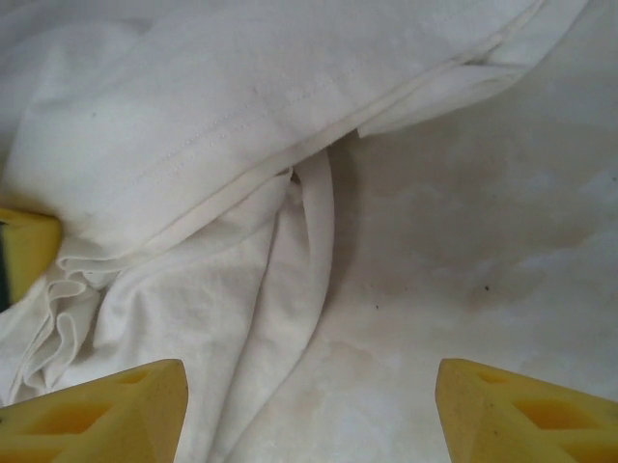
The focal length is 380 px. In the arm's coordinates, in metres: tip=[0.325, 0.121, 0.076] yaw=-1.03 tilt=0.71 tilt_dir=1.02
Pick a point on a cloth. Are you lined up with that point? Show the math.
Cloth: at (155, 118)
Going straight down, the gripper lands at: (369, 348)
Error right in the picture ≈ -0.061 m
Error up in the picture ≈ 0.083 m
Picture right, in the arm's axes = (cos(yaw), sin(yaw)) = (cos(-1.03), sin(-1.03)) = (0.515, -0.857)
Picture up, in the arm's axes = (-sin(yaw), cos(yaw)) = (0.857, 0.515)
Move = error right · picture right + error up · picture up = -0.061 · (0.515, -0.857) + 0.083 · (0.857, 0.515) = (0.040, 0.095) m
Goal = tip + move = (0.325, 0.121) + (0.040, 0.095) = (0.365, 0.216) m
Distance to move = √(0.040² + 0.095²) = 0.103 m
Lined up (within 0.02 m)? 0.103 ≥ 0.02, so no
